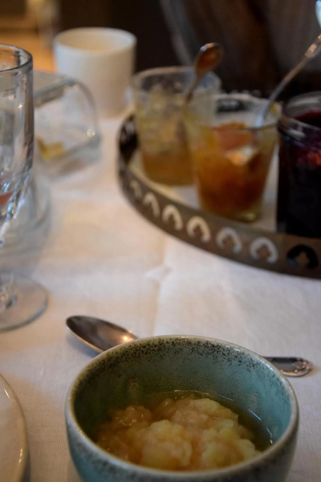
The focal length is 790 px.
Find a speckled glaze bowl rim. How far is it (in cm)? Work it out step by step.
Pixel: (182, 474)
Edge pixels: (67, 408), (298, 423)
Size in pixels = √((298 - 67)² + (423 - 408)²) = 231 px
True size ≈ 11.0 cm
Depth = focal length · true size / size in pixels = 790 · 11.0 / 231 = 37.6 cm
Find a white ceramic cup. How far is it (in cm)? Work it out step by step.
Pixel: (97, 63)
Edge pixels: (71, 29), (124, 104)
Size in pixels = √((124 - 71)² + (104 - 29)²) = 92 px
True size ≈ 10.1 cm
Depth = focal length · true size / size in pixels = 790 · 10.1 / 92 = 86.7 cm
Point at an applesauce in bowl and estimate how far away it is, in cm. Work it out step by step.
Pixel: (182, 433)
Edge pixels: (97, 432), (270, 436)
Size in pixels = √((270 - 97)² + (436 - 432)²) = 173 px
True size ≈ 8.7 cm
Depth = focal length · true size / size in pixels = 790 · 8.7 / 173 = 39.7 cm
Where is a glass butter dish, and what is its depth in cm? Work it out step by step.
Pixel: (64, 122)
Edge pixels: (54, 73), (72, 168)
Size in pixels = √((72 - 54)² + (168 - 73)²) = 97 px
True size ≈ 9.6 cm
Depth = focal length · true size / size in pixels = 790 · 9.6 / 97 = 78.2 cm
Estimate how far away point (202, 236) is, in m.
0.61
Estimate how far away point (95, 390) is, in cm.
41.5
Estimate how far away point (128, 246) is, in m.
0.62
